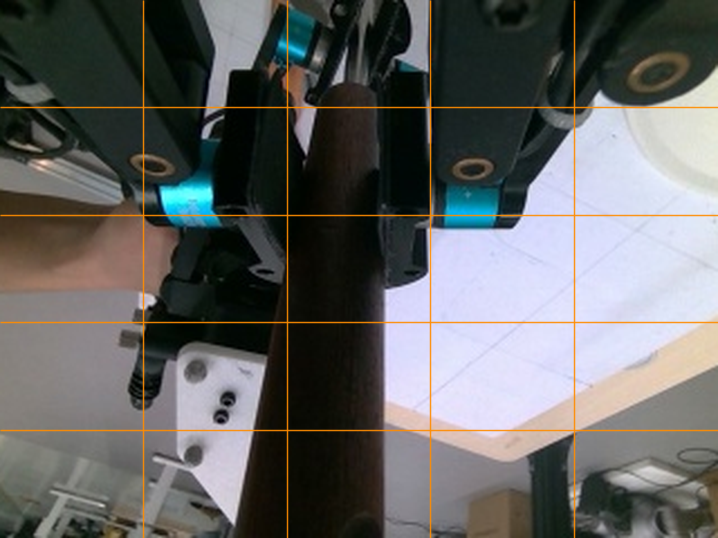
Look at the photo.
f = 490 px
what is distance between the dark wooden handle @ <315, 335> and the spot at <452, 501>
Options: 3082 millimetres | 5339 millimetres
3082 millimetres
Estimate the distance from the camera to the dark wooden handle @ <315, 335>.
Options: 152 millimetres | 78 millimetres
78 millimetres
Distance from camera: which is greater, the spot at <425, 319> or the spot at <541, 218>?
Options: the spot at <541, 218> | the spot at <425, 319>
the spot at <425, 319>
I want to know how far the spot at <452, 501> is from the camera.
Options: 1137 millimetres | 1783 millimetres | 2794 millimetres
2794 millimetres
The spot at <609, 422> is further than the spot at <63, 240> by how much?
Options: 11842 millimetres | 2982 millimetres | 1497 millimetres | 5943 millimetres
1497 millimetres
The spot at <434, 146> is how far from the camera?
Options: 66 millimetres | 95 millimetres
66 millimetres
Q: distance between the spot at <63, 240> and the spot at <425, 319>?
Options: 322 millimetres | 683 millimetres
322 millimetres
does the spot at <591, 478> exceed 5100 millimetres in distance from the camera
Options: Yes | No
No
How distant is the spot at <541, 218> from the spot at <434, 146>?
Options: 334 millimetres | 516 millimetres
334 millimetres
